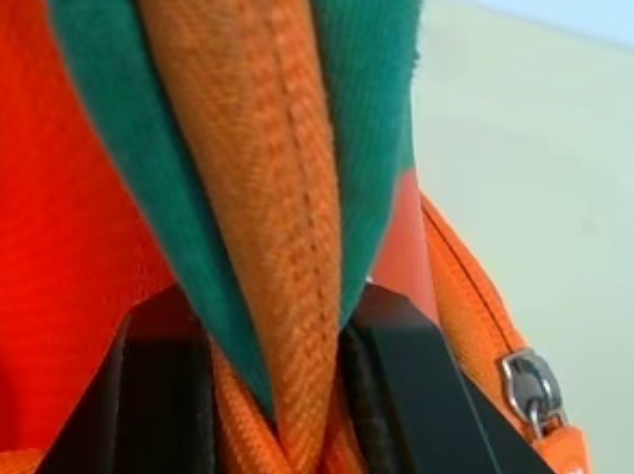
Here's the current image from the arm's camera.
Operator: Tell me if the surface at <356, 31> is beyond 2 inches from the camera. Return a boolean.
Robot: True
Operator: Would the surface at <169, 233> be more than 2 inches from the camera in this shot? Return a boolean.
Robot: True
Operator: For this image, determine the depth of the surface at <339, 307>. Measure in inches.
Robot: Approximately 2.7 inches.
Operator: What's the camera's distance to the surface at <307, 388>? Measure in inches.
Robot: Approximately 2.6 inches.
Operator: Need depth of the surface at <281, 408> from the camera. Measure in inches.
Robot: Approximately 2.6 inches.
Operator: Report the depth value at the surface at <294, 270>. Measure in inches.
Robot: Approximately 2.4 inches.
